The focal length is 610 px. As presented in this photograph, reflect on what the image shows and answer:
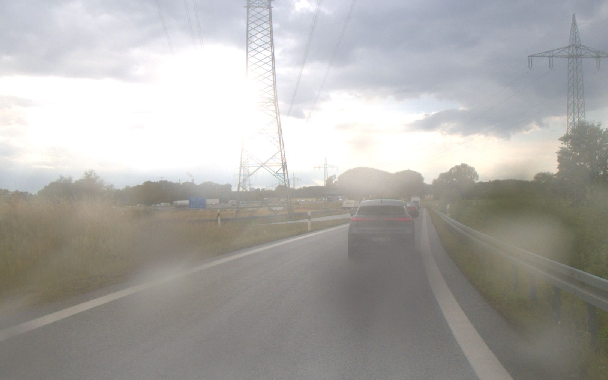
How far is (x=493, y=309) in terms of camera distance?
8.43 metres

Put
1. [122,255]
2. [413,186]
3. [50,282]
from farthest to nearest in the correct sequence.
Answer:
[122,255] → [413,186] → [50,282]

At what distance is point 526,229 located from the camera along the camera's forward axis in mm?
20013

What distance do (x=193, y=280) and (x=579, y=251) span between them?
9.63 metres

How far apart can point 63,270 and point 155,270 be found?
2.77 m

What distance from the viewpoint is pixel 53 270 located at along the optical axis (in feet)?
47.8

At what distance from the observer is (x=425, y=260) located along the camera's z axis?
14.5 metres

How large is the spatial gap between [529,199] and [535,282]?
16094 millimetres

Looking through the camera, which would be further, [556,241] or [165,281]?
[556,241]

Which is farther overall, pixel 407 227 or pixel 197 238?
pixel 197 238

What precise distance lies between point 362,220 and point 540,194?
11757 mm

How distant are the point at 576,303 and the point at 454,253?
9.87 m

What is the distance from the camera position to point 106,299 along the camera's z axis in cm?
912

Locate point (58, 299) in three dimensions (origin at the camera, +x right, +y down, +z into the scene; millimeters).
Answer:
(-3767, 1606, 9475)

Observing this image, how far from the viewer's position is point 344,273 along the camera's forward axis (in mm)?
12740

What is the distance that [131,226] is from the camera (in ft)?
71.1

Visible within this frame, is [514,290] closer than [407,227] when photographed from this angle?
Yes

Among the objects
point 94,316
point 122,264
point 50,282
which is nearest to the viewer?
point 94,316

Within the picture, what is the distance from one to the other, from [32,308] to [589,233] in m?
12.4

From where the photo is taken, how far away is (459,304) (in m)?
8.90

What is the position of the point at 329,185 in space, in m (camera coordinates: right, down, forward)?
(0.63, -0.11, 14.83)

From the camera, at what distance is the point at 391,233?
1462 cm

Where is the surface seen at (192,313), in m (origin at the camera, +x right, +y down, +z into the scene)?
(-1.47, 1.56, 8.11)
